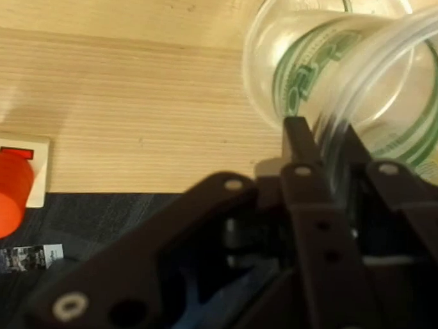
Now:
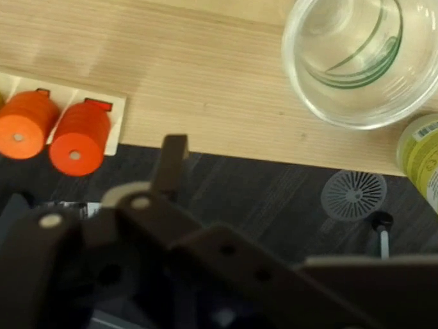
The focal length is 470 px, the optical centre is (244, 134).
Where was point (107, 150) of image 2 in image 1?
[31, 203]
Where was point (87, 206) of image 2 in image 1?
[43, 248]
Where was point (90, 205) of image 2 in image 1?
[47, 247]
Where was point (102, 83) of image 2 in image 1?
[18, 128]
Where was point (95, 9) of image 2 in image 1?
[2, 47]
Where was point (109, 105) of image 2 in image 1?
[30, 152]
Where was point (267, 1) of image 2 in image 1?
[196, 23]
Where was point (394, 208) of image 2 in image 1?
hidden
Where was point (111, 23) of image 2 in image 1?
[23, 60]
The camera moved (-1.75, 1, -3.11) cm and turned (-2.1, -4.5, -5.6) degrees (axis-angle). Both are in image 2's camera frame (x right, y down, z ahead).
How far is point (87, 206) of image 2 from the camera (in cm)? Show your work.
Match in image 1: (43, 248)
Lens distortion: small
Without the rotation = (43, 248) rotated by (2.1, 4.5, 5.6) degrees = (78, 209)
Disparity in x = 78 − 87 = -9 px, too small to triangulate
Depth by eye ≈ 148.0 cm
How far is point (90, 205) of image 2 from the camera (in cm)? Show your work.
Match in image 1: (47, 247)
Lens distortion: small
Without the rotation = (47, 247) rotated by (2.1, 4.5, 5.6) degrees = (82, 209)
Disparity in x = 82 − 90 = -8 px, too small to triangulate
Depth by eye ≈ 148.2 cm
